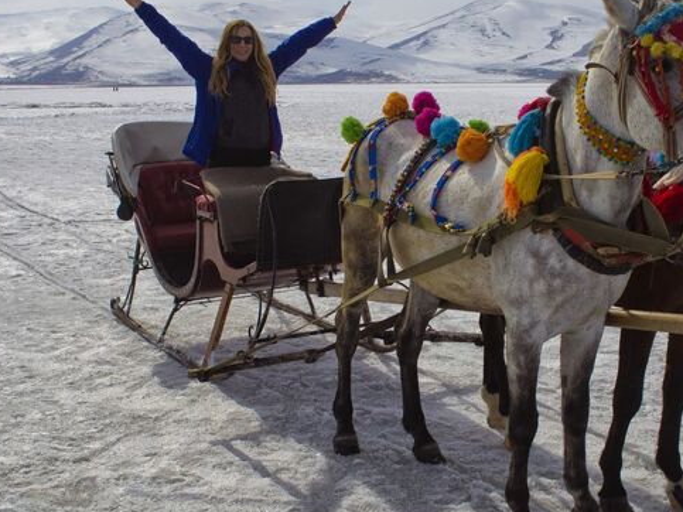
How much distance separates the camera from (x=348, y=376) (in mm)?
5466

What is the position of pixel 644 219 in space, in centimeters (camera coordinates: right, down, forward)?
(136, -16, 388)

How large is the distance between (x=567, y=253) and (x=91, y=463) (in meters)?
3.04

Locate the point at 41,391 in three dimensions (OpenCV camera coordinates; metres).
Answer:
(-2.09, 0.95, 6.36)

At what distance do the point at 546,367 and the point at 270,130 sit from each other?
8.98 ft

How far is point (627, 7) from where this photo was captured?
3.12 m

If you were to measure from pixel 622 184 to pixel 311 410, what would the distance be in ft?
10.0

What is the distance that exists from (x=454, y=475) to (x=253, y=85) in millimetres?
3145

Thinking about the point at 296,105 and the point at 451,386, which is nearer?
the point at 451,386

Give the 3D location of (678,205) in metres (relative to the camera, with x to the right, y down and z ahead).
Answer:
(1.60, -0.24, 4.11)

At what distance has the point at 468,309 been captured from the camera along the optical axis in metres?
4.87

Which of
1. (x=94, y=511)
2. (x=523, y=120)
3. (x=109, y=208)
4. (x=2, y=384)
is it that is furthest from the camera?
(x=109, y=208)

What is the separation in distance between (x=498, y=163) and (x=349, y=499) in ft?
6.39

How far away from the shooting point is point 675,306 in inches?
170

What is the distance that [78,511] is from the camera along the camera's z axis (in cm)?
458

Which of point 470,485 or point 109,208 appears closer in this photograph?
point 470,485

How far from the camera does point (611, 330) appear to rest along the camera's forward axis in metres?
7.54

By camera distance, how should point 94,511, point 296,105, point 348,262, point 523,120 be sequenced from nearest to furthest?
point 523,120, point 94,511, point 348,262, point 296,105

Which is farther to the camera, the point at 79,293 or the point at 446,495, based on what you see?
the point at 79,293

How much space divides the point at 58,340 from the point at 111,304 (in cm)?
74

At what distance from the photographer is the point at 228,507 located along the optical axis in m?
4.63

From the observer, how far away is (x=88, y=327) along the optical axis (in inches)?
311

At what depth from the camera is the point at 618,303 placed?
15.2 ft
